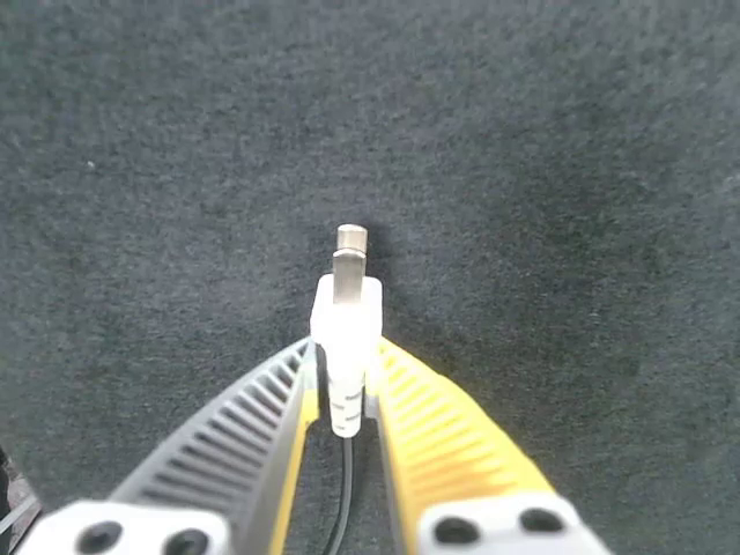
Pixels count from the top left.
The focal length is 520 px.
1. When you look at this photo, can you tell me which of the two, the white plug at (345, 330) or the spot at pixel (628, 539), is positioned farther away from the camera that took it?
the spot at pixel (628, 539)
